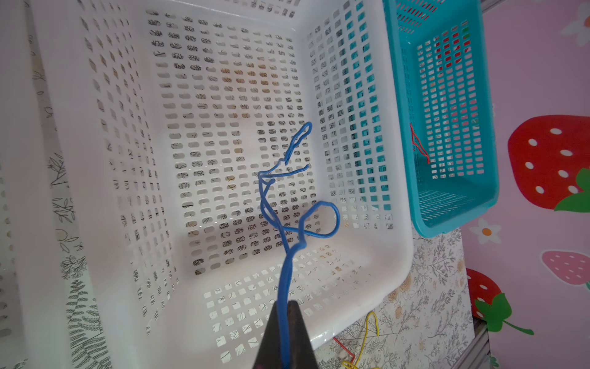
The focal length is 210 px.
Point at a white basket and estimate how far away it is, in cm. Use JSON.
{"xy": [185, 89], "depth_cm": 21.3}
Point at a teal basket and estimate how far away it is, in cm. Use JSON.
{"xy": [435, 31], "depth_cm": 38.7}
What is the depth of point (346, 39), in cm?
23.6
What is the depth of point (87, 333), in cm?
17.6
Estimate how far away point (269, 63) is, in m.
0.262
